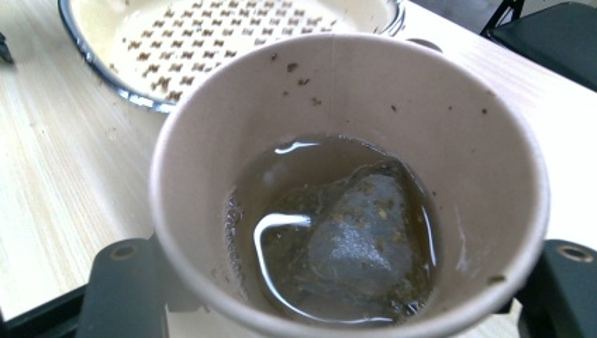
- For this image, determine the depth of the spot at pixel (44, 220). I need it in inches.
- I'd say 8.4in.
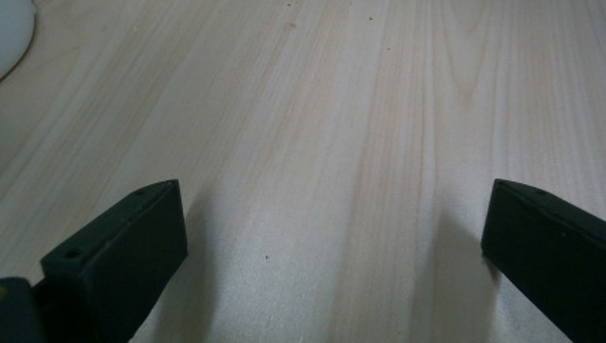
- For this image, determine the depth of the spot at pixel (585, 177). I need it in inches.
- I'd say 4.3in.
